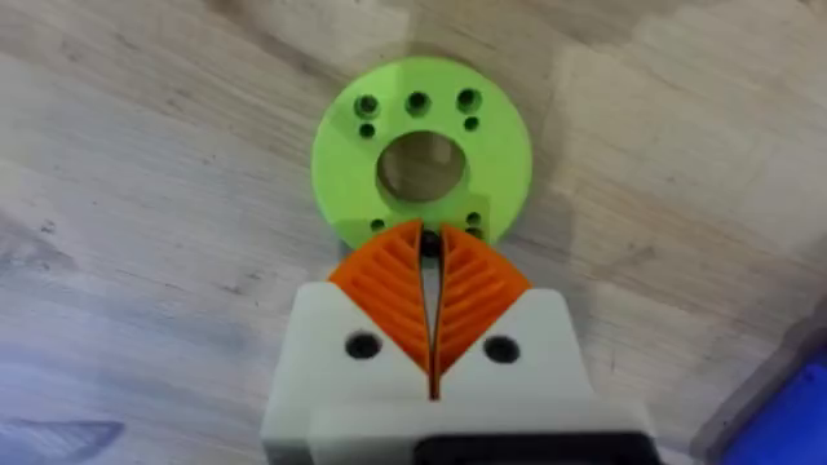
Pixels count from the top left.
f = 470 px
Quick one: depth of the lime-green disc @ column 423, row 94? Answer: 0.195 metres
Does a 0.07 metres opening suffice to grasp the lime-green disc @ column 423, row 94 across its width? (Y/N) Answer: N
